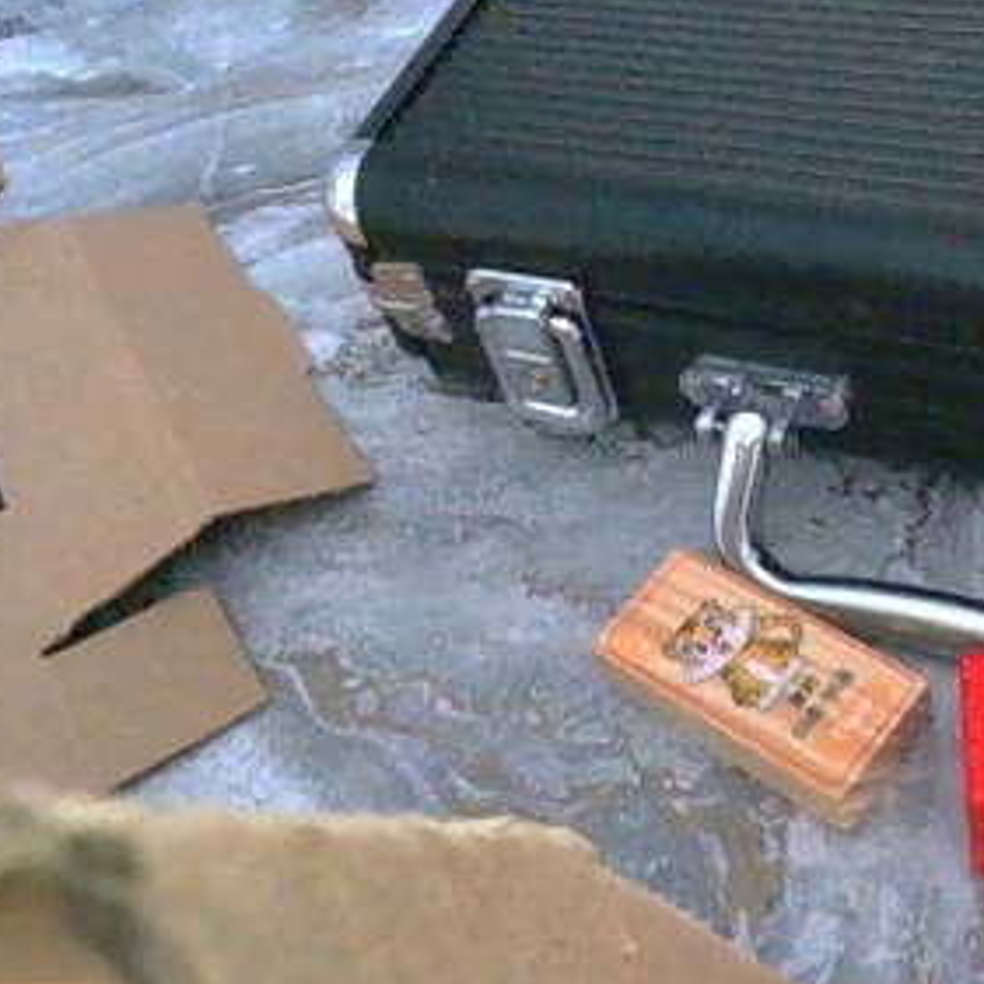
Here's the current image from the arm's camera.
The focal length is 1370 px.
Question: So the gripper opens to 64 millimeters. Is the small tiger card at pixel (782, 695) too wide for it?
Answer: No.

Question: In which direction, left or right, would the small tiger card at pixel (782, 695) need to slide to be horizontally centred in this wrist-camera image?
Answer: Left.

